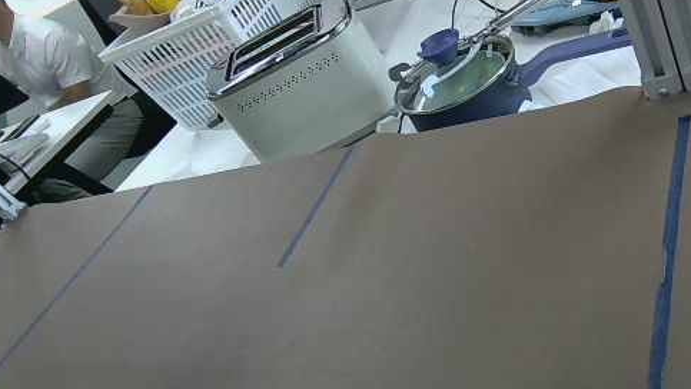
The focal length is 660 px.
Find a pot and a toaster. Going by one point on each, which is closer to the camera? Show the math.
Pot: at (482, 86), depth ≈ 81.1 cm
Toaster: at (305, 87), depth ≈ 94.2 cm
Compare the depths: 81.1 < 94.2
Closer to the camera: pot
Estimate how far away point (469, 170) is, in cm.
65.8
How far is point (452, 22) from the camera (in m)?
1.184
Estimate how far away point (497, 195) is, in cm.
60.9
